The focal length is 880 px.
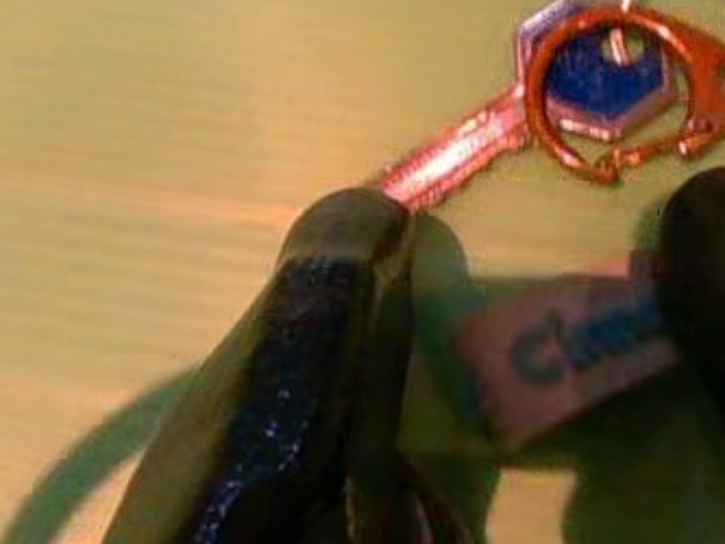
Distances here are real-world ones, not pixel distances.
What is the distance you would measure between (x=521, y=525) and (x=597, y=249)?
0.100 ft

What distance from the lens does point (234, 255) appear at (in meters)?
0.112

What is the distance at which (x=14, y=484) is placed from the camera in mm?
110

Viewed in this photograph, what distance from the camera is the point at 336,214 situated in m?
0.090

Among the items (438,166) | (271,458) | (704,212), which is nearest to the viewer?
(271,458)

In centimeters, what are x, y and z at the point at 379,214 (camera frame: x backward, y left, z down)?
(-9.0, -0.2, -0.6)

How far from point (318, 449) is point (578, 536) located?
4.3cm

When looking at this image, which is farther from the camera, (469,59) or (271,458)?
(469,59)

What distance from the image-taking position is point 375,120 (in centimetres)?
11.5

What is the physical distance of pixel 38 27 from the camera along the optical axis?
12.8 centimetres

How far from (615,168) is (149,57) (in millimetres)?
65

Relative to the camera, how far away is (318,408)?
63mm

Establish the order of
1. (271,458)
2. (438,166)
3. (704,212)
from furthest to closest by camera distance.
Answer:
(438,166)
(704,212)
(271,458)

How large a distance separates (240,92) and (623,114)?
5.1 centimetres

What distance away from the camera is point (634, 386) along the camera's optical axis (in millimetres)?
95

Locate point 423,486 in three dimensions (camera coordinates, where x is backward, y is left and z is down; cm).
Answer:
(-9.0, -0.6, 2.1)

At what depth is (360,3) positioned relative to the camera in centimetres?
12.0

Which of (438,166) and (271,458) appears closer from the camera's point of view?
(271,458)

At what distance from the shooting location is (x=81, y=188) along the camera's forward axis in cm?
12.0

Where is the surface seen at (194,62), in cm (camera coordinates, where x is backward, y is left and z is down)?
(-12.2, 2.3, -2.9)

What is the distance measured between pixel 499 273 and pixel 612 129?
22 mm

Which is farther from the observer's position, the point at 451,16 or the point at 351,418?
the point at 451,16

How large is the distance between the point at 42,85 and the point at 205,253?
3.6cm
